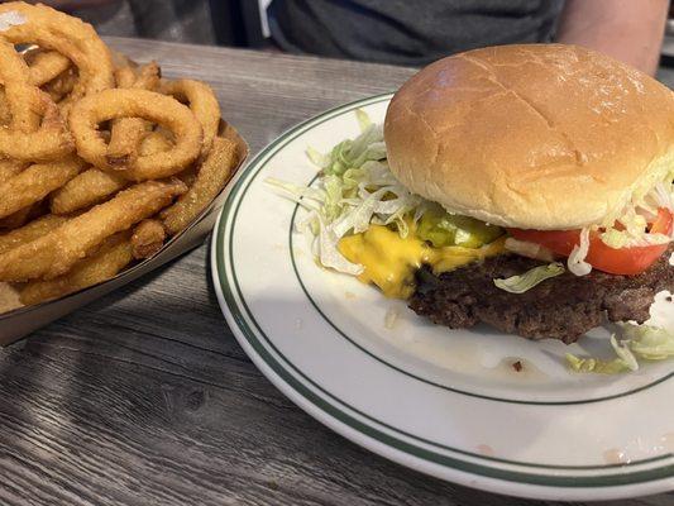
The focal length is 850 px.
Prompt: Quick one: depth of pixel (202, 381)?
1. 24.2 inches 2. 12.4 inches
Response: 2

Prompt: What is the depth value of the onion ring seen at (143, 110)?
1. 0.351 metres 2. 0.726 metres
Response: 1

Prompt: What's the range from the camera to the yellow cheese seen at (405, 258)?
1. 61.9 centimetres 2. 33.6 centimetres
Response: 2

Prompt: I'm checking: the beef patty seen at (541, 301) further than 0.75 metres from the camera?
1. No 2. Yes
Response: 1

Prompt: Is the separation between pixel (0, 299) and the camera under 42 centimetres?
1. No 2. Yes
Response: 2

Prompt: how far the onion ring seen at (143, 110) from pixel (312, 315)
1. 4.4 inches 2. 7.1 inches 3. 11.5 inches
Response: 1

